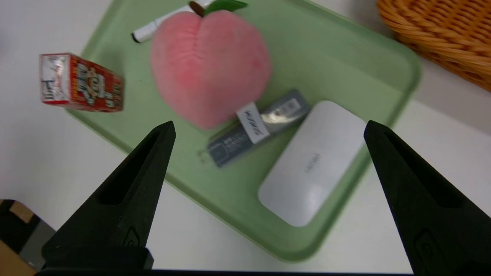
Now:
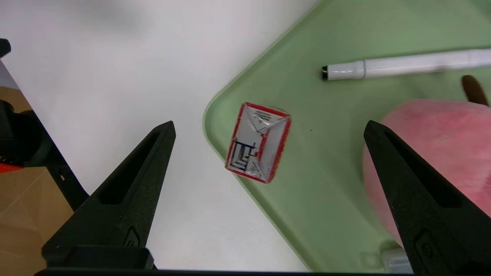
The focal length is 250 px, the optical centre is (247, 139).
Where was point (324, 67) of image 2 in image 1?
[132, 34]
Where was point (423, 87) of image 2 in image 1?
hidden
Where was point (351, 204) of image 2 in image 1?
[179, 122]
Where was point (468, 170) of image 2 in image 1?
[176, 47]
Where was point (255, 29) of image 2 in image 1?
[85, 26]
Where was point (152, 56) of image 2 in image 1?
[15, 69]
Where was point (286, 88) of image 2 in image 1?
[116, 58]
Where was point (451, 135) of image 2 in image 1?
[164, 32]
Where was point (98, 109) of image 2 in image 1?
out of view
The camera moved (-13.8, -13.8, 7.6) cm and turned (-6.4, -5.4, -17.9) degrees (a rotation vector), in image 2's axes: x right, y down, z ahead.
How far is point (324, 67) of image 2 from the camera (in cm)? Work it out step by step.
Same point in image 1: (132, 34)
Lens distortion: small
Corrected for the turn = (132, 34) rotated by (6.4, 5.4, 17.9) degrees = (196, -24)
Disparity in x = 196 - 324 = -128 px
Pixels from centre = 196 - 247 = -51 px
Depth = (focal length × move right - pixels from centre × move ahead) / disparity = (250 × (-13.8) - (-51) × 7.6) / (-128) = (-3450 - (-387.6)) / (-128) = -3062.4 / (-128) = 23.9 cm
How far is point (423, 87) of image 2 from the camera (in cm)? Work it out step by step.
Same point in image 1: hidden, so can't triangulate
Depth ≈ 22.5 cm
